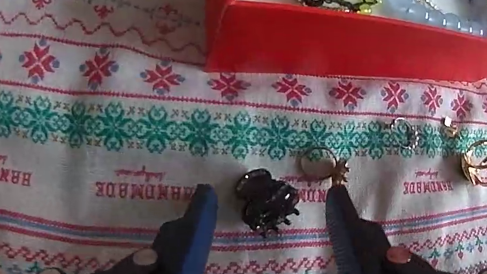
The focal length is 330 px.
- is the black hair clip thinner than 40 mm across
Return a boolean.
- true
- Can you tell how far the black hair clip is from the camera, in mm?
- The depth is 123 mm.
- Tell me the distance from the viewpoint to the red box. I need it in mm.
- That's 113 mm.
